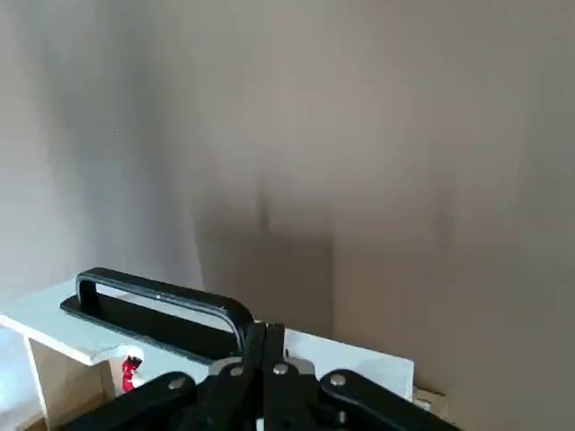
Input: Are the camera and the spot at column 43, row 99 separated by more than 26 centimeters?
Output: Yes
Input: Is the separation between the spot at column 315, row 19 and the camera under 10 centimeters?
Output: No
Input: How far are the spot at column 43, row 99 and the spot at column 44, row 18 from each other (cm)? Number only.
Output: 10.8
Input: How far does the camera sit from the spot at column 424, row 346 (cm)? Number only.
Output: 30.7
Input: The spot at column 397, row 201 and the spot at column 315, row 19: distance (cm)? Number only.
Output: 16.2
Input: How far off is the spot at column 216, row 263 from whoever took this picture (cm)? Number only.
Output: 41.1
